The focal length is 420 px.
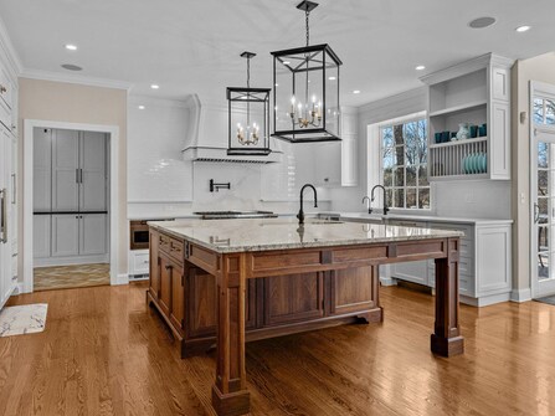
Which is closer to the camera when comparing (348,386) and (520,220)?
(348,386)

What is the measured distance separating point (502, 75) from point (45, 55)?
488cm

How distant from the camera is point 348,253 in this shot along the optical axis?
256cm

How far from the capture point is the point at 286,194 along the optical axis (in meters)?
7.23

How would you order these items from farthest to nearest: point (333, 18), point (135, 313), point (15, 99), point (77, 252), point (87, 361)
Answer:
1. point (77, 252)
2. point (15, 99)
3. point (135, 313)
4. point (333, 18)
5. point (87, 361)

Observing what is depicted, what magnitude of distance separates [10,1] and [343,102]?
4396mm

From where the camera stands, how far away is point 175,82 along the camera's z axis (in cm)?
550

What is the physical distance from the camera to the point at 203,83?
555 cm

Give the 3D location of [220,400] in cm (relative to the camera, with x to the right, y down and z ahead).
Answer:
(-29, 99, 220)

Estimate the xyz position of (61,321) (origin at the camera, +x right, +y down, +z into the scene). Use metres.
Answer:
(-1.97, 1.03, 3.94)

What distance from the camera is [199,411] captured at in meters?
2.24

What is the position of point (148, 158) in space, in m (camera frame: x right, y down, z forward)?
(-1.87, -0.72, 6.21)

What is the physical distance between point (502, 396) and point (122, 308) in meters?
3.49

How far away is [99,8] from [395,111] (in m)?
4.20

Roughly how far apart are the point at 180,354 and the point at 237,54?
9.85 feet

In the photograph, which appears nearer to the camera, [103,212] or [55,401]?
[55,401]

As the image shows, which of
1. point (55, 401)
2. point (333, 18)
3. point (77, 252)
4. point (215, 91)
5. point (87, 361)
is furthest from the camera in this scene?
point (77, 252)

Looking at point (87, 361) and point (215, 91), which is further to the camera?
point (215, 91)

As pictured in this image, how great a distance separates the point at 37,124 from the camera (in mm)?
5175

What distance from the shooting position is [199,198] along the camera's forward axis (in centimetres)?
655

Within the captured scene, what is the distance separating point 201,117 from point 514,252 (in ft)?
14.4

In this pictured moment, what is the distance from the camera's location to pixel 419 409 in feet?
7.25

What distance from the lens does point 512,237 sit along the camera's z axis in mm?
4561
